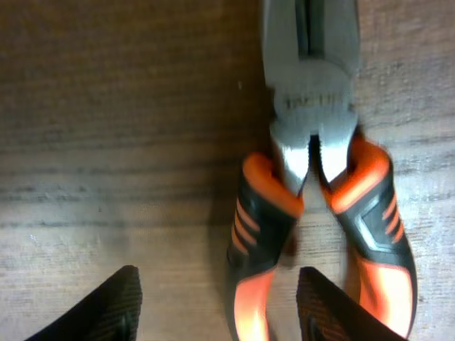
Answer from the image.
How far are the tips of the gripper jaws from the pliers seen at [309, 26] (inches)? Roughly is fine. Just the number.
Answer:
3
